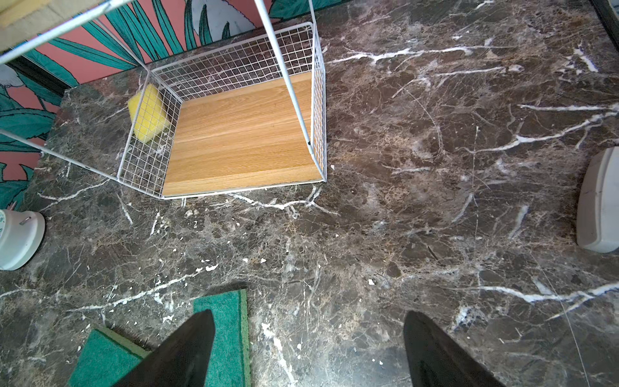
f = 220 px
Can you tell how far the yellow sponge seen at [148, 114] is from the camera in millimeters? 448 mm
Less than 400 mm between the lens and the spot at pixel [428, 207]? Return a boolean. true
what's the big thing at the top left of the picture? it's a white wire rack with a wooden board in the bottom.
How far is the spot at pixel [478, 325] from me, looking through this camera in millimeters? 231 mm
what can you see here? a wire rack, a few sponges, white objects at the sides, leafy wallpaper, a marbled surface and gripper fingers
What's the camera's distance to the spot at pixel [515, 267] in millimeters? 237 mm
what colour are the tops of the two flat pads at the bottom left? they're dark green.
